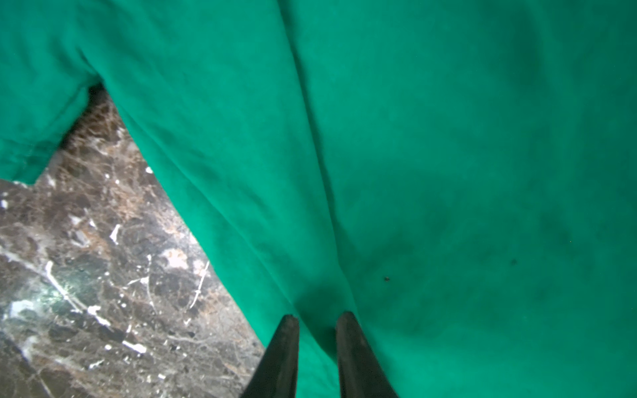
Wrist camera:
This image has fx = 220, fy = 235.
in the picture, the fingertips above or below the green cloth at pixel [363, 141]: Below.
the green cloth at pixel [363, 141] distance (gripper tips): 75 mm.
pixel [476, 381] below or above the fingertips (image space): Below.
